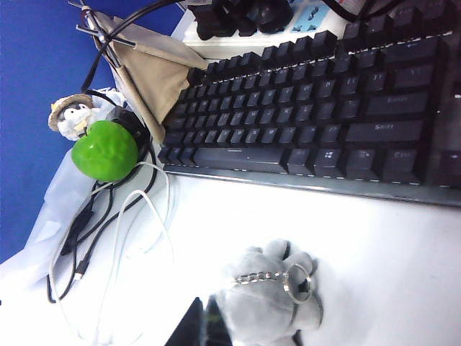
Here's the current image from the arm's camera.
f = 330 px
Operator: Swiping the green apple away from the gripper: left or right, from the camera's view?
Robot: left
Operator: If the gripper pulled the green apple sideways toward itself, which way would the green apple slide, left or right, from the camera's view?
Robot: right
